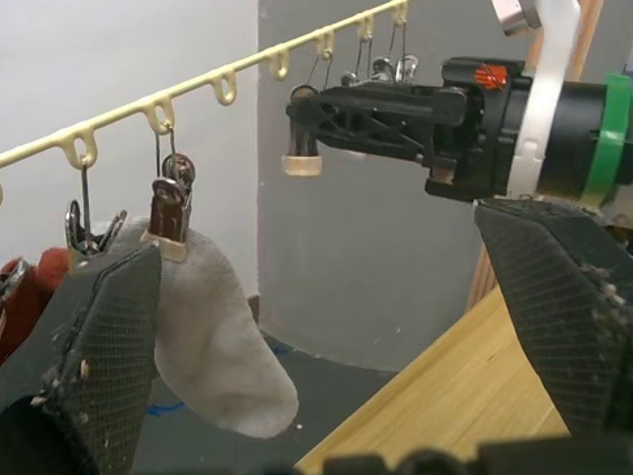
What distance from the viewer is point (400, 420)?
16.18 inches

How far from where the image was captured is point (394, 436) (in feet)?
1.302

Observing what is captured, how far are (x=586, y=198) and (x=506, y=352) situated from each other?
0.313 meters

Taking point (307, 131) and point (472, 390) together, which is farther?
point (472, 390)

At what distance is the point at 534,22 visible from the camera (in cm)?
18.4

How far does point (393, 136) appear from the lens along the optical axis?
19.6cm

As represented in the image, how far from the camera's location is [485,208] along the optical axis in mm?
108

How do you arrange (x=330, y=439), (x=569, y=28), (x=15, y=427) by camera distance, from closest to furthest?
(x=15, y=427) → (x=569, y=28) → (x=330, y=439)

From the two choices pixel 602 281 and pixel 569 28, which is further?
pixel 569 28

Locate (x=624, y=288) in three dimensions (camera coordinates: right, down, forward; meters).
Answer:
(0.039, 0.006, 0.069)

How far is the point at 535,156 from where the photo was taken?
0.187 m

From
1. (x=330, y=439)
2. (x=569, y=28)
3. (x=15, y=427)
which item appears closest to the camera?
(x=15, y=427)

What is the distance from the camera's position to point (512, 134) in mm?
188

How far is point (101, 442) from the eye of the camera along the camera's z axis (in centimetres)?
7.0

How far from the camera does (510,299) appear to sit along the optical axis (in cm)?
9.8

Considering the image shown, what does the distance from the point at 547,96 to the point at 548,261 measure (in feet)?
0.404

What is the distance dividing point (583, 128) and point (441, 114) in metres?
0.048

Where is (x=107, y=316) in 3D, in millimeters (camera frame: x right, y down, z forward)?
(-31, 12, 75)

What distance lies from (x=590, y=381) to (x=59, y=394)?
0.069 m

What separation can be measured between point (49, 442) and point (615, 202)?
0.629ft

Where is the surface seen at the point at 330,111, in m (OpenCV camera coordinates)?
(0.005, -0.050, 0.205)

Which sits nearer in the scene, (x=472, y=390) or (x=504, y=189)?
(x=504, y=189)

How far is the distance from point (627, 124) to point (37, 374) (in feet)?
0.626
